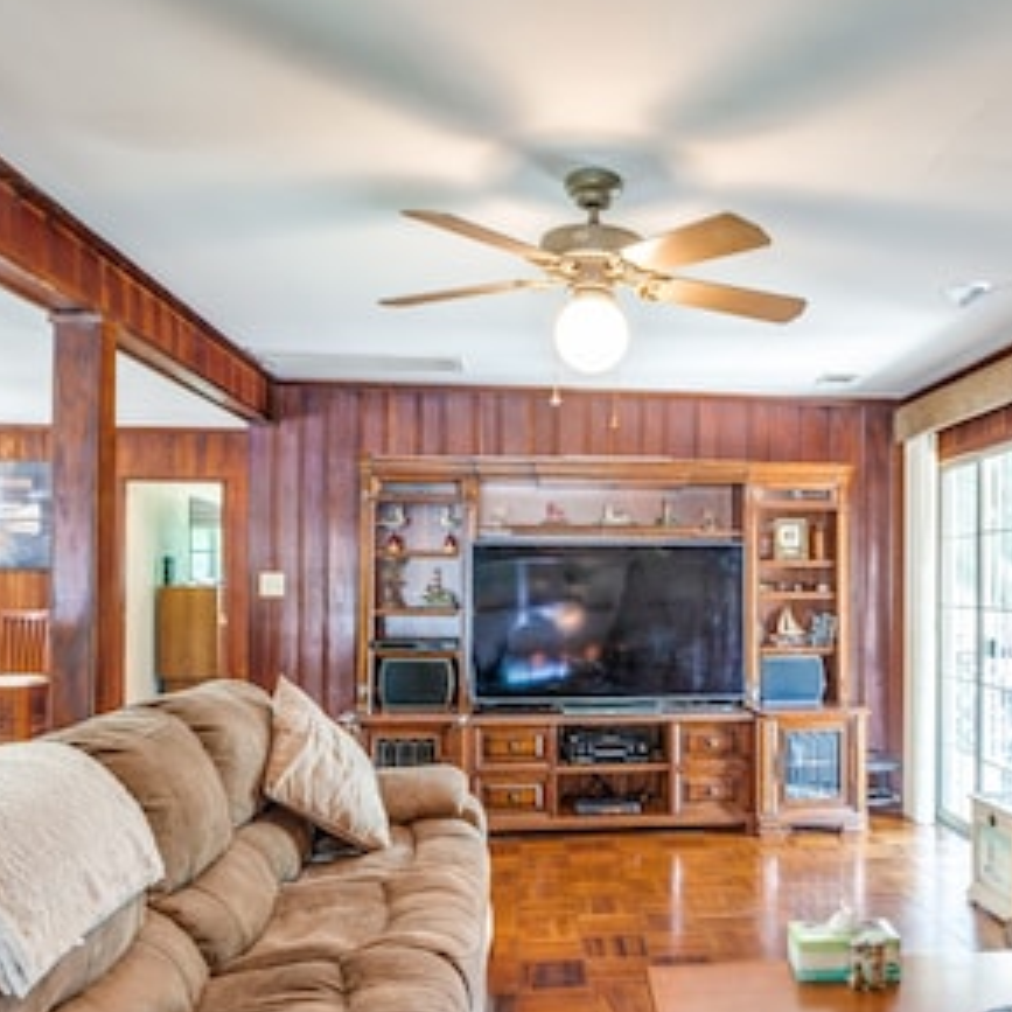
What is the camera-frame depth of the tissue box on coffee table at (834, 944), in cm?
212.5
